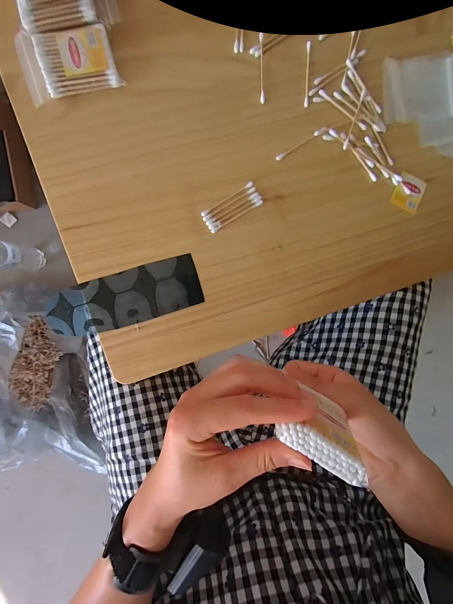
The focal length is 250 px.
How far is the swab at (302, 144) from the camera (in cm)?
30.2
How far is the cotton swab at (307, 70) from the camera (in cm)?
29.8
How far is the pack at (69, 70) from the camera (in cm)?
25.7
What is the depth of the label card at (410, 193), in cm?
32.8
